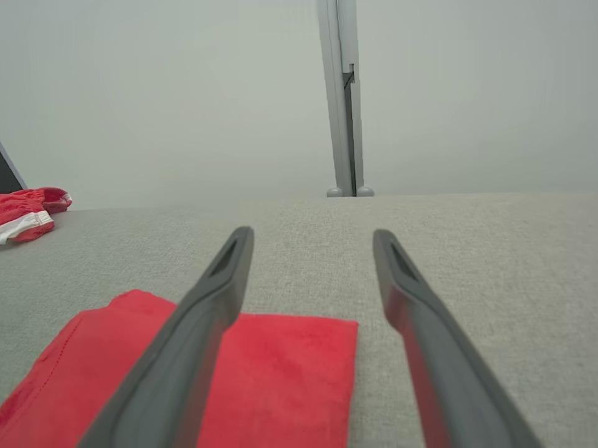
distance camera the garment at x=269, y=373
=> 173 mm.
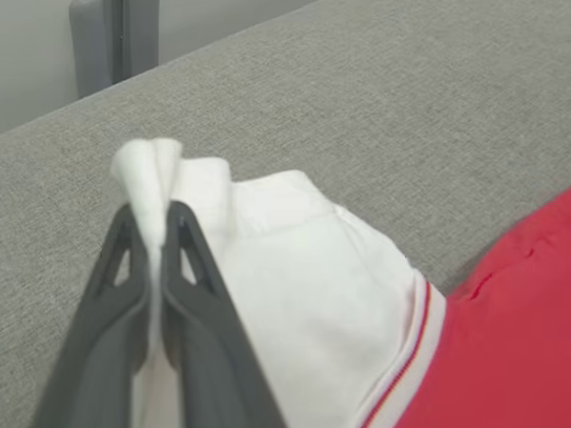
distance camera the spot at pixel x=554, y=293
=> 248 mm.
